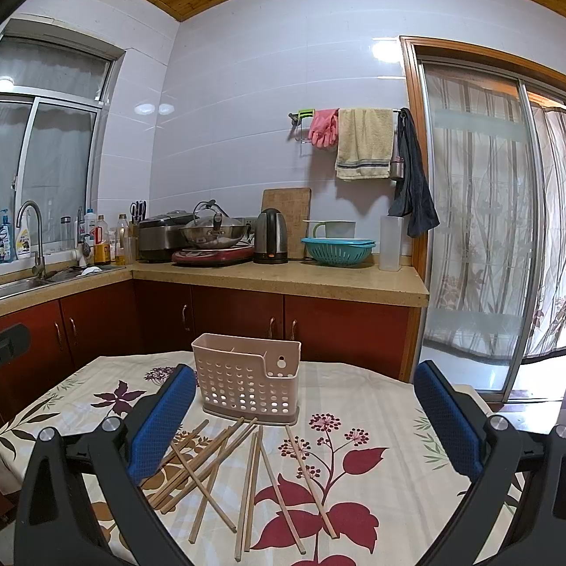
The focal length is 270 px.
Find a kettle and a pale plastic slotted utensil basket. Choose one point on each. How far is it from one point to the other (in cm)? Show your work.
Kettle: pixel (270, 229), depth: about 107.1 cm
Pale plastic slotted utensil basket: pixel (248, 378), depth: about 42.6 cm
Offset in the image plane: about 39.8 cm
Depth offset = 107.1 - 42.6 = 64.5 cm
Straight-line distance = sqrt(offset in the image plane^2 + depth offset^2) = sqrt(39.8^2 + 64.5^2) = 75.8 cm
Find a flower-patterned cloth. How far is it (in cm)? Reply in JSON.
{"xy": [384, 479], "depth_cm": 31.3}
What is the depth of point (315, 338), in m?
0.797
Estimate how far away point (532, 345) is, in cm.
114.1
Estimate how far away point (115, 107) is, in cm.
111.9
